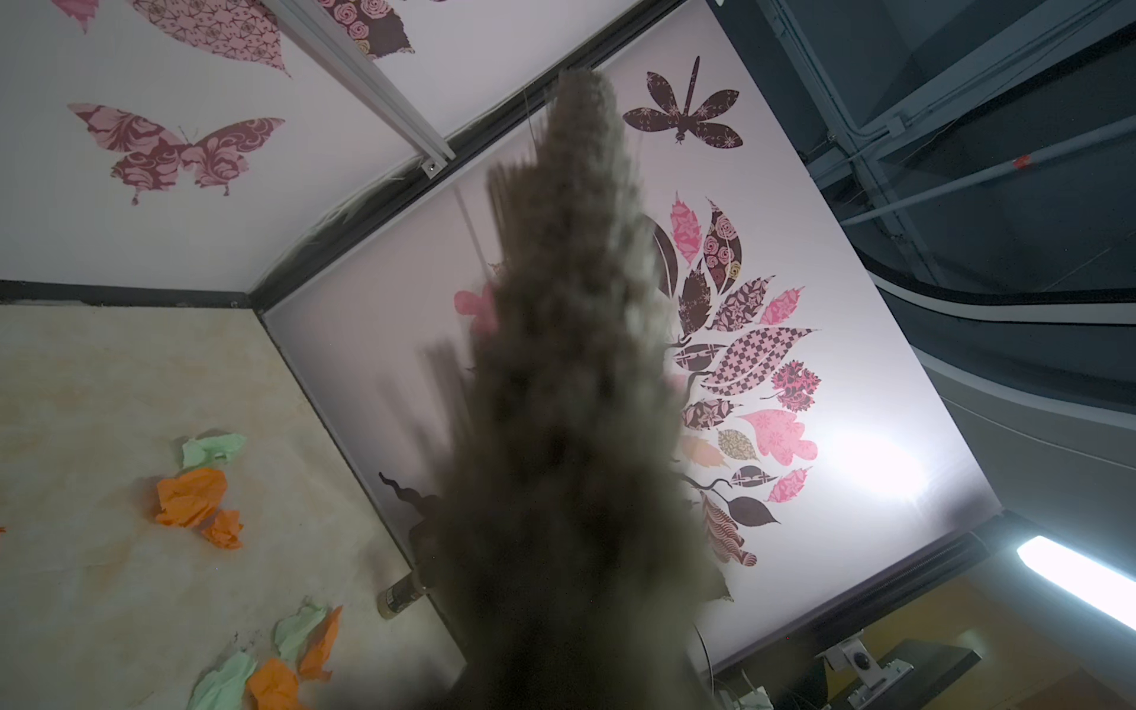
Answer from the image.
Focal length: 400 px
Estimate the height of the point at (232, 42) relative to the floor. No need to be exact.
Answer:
It's 0.33 metres up.
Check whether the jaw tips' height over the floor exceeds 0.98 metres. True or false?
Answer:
false
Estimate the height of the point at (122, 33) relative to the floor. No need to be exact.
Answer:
It's 0.28 metres up.
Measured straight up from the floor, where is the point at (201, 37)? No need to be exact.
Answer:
It's 0.32 metres up.
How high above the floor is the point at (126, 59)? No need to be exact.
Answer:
Its height is 0.26 metres.
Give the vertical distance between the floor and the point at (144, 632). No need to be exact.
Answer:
It's 0.00 metres up.
